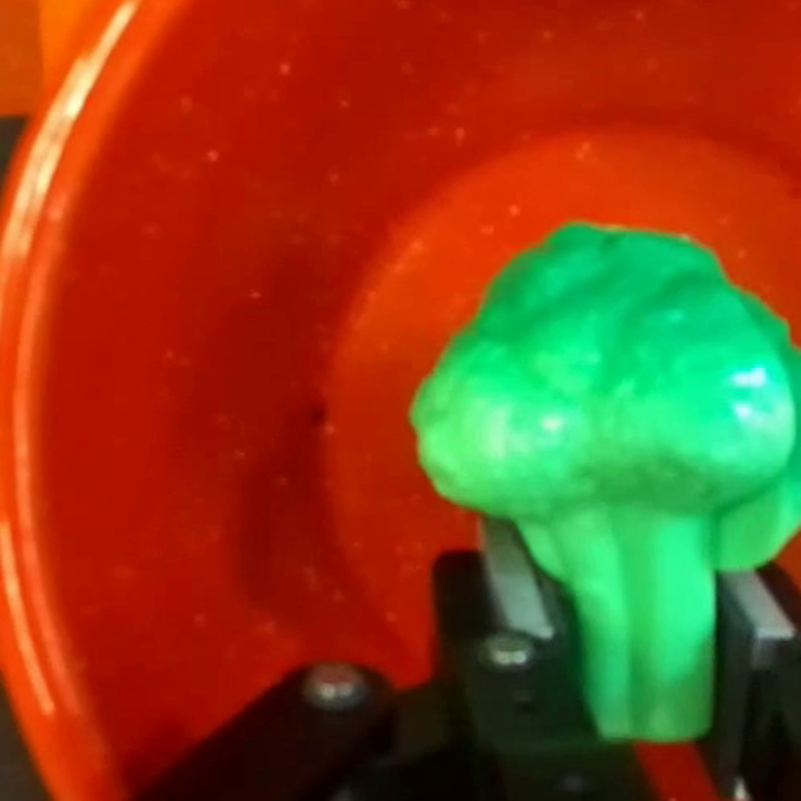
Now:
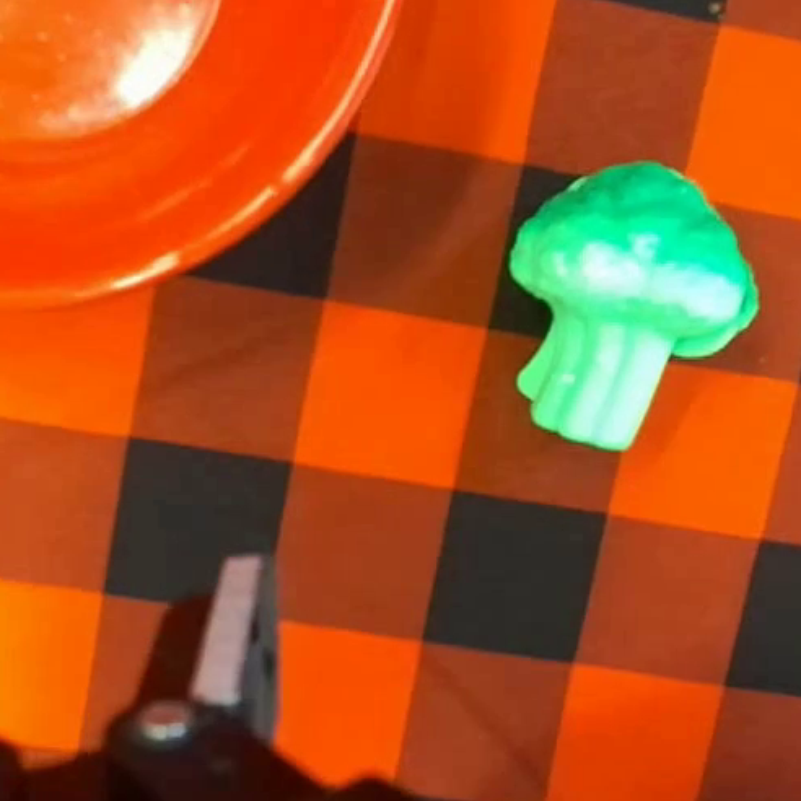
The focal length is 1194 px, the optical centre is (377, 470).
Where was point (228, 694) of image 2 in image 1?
on the gripper
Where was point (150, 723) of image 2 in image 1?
on the gripper
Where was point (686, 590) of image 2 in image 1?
out of view
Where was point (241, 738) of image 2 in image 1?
on the gripper
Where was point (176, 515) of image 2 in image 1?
out of view
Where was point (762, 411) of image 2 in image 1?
out of view
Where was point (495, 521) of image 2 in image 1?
out of view
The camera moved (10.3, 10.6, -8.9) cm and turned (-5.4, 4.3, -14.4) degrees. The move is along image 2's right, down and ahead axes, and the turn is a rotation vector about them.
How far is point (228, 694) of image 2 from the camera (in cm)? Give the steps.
In image 1: it moves with the camera, so can't triangulate
Estimated depth ~ 12.4 cm
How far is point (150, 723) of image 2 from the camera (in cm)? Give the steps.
In image 1: it moves with the camera, so can't triangulate
Estimated depth ~ 11.4 cm
